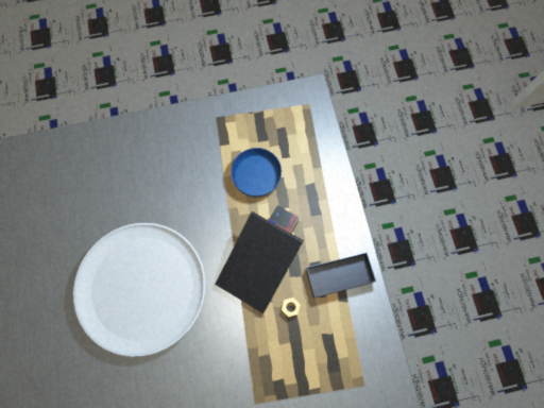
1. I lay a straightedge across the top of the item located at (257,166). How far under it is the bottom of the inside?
3.2cm.
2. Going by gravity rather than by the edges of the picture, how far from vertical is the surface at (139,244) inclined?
90 deg.
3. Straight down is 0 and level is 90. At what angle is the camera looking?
15 deg.
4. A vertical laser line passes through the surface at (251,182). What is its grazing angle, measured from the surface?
90 deg.
